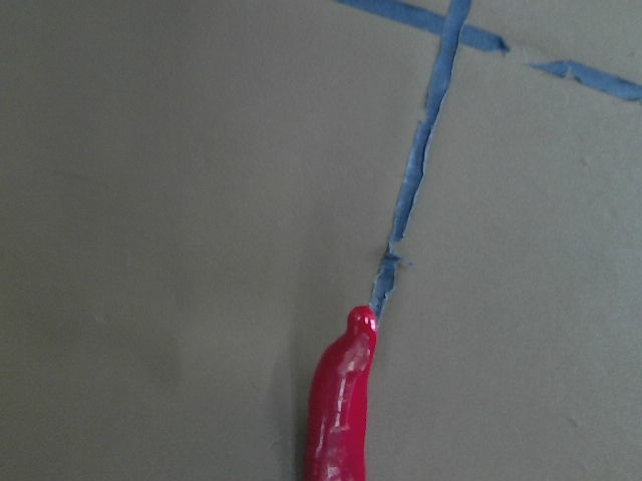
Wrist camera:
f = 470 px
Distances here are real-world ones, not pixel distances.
Going straight from the spot at pixel [453, 297] to the spot at pixel [500, 370] covers 4.1 centimeters.
Going straight from the spot at pixel [10, 82] to the spot at pixel [87, 355] covers 11.9 centimeters.
Going straight from the spot at pixel [182, 459] to the spot at pixel [24, 193] covers 13.0 centimeters.
Looking through the camera, the spot at pixel [24, 193] is about 19.4 centimeters away.
Relative to the camera, the spot at pixel [182, 459] sits at a depth of 20.0 centimeters.
Seen from the camera, the spot at pixel [453, 297] lies at a depth of 21.6 centimeters.
Judging by eye, the spot at pixel [87, 355] is 19.6 centimeters from the camera.
Looking through the camera, the spot at pixel [10, 82] is about 19.4 centimeters away.
